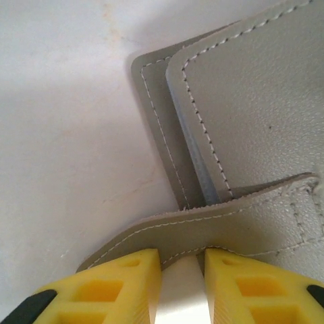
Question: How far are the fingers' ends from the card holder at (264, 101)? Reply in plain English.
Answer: Distance from the fingertips to the card holder at (264, 101): 2.4 in.

